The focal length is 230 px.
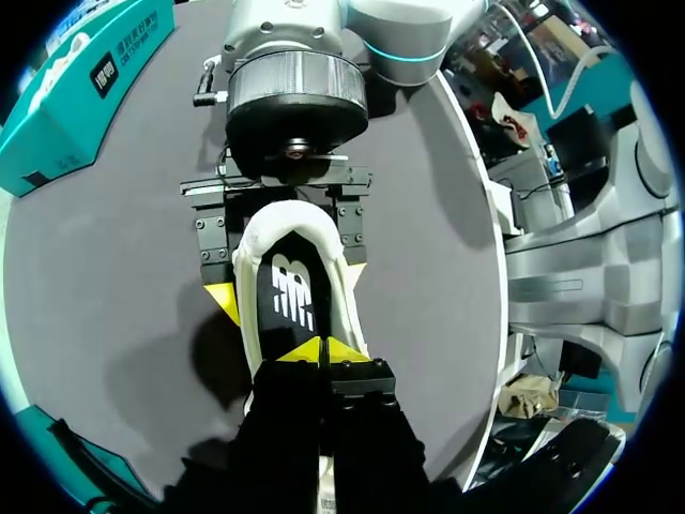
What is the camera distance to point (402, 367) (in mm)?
234

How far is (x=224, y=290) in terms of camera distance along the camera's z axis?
0.444 feet

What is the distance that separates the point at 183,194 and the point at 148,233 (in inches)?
4.12

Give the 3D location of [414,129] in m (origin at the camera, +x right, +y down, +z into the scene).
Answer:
(0.125, -0.199, 0.299)

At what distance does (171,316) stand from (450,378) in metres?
0.347

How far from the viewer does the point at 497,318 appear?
304 millimetres

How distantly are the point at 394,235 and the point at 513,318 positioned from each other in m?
0.624

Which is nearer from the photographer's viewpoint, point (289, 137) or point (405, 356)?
point (289, 137)

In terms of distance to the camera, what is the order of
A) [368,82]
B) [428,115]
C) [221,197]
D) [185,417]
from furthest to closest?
1. [428,115]
2. [368,82]
3. [185,417]
4. [221,197]

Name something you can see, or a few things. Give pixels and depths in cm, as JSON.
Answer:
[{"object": "black insole", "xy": [292, 300], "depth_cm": 16.4}]

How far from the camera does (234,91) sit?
0.227 feet

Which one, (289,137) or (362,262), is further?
(362,262)

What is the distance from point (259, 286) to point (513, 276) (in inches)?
27.47

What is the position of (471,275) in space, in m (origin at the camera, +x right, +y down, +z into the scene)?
(0.201, 0.029, 0.290)

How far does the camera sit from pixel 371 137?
26.6 centimetres

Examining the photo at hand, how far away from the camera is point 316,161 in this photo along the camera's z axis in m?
0.138

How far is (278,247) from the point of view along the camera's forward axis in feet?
0.539

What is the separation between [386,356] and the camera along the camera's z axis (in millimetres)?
229
